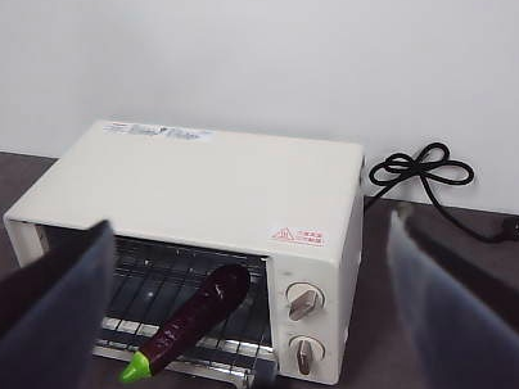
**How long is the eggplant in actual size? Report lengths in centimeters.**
approximately 15.5 centimetres

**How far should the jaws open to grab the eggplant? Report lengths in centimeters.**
approximately 3.8 centimetres

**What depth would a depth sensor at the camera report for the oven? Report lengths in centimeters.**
approximately 63.3 centimetres

